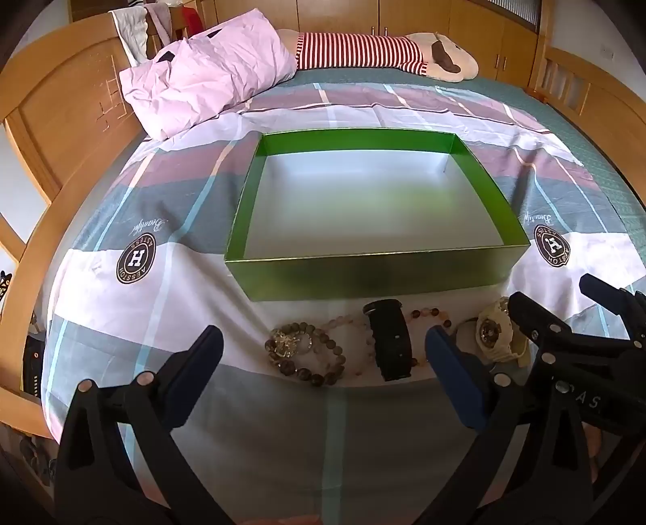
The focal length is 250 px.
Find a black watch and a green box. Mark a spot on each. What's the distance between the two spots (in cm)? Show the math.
Black watch: pixel (390, 339), depth ~ 16.4 cm
Green box: pixel (376, 275), depth ~ 20.0 cm
Difference across the image ~ 4.4 cm
Depth difference = 20.0 - 16.4 = 3.6 cm
Straight-line distance = sqrt(difference across the image**2 + depth difference**2) = sqrt(4.4**2 + 3.6**2) = 5.7 cm
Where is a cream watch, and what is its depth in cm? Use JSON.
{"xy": [493, 335], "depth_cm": 17.8}
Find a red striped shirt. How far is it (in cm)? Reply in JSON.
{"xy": [363, 51], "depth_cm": 72.7}
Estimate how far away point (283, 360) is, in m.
0.202
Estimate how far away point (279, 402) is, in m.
0.181
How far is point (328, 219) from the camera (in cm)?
29.6
